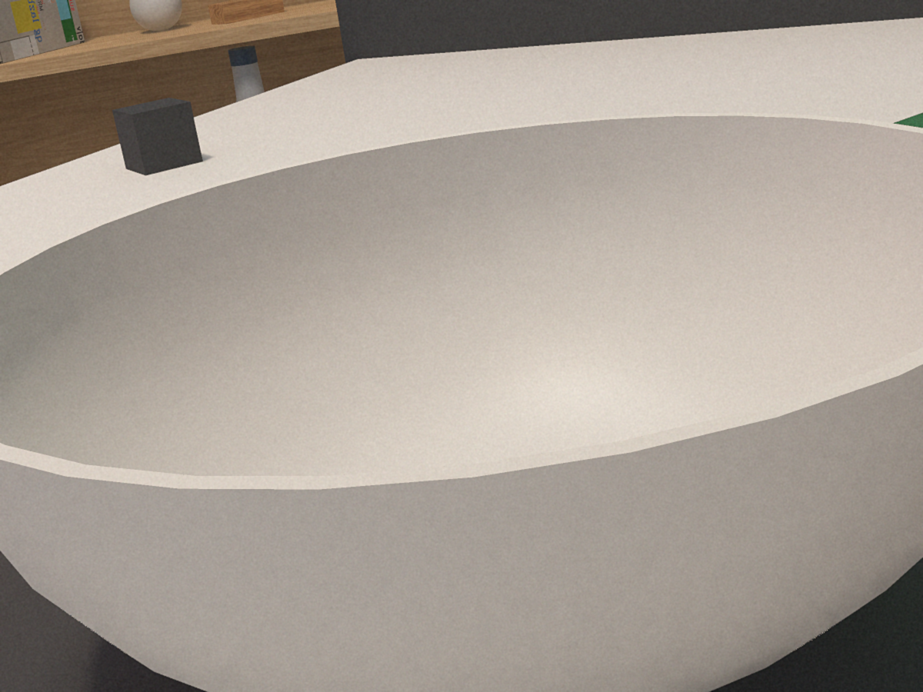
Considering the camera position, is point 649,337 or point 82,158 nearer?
point 649,337

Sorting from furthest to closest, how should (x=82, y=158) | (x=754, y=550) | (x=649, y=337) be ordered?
(x=82, y=158) > (x=649, y=337) > (x=754, y=550)

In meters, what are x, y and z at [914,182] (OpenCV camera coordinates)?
(0.086, -0.031, 0.240)

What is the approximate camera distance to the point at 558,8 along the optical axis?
3.005 ft

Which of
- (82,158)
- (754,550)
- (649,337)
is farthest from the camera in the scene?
(82,158)

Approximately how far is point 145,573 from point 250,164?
0.533 m

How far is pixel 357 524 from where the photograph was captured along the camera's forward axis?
0.432 feet

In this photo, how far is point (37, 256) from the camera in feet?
0.798

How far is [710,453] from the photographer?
5.15 inches

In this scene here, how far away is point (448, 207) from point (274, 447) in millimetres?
72

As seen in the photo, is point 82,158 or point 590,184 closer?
point 590,184

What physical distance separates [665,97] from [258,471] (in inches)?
18.28

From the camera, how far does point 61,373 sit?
0.794 ft

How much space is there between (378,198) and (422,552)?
17.5 centimetres

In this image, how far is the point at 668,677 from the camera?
6.06 inches

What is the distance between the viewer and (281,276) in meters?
0.289

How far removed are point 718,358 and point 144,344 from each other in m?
0.121

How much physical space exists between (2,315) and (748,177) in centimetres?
15.6

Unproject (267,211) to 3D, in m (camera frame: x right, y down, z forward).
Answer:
(-0.044, -0.030, 0.288)

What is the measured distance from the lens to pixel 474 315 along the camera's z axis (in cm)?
29.7

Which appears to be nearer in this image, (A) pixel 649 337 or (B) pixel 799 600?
(B) pixel 799 600

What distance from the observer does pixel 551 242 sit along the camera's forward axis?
11.74 inches

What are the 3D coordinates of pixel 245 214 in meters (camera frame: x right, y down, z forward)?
(-0.048, -0.029, 0.285)
